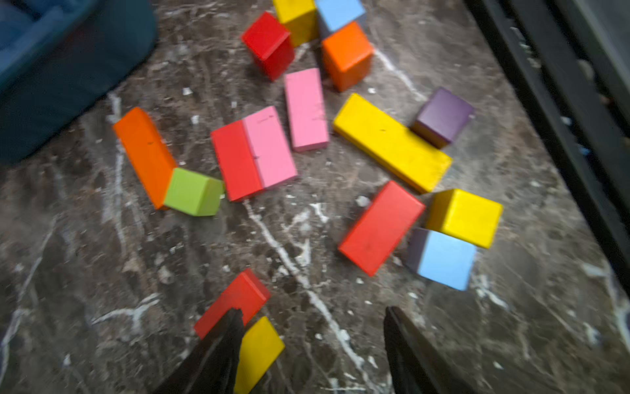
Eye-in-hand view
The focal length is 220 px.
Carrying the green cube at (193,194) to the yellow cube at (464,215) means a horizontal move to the right in the frame.
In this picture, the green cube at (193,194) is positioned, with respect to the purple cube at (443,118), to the left.
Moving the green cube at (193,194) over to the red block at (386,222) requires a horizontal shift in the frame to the right.
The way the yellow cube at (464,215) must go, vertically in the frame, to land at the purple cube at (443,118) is up.
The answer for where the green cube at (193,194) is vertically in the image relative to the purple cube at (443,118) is down.
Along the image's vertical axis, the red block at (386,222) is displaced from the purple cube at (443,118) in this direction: down.
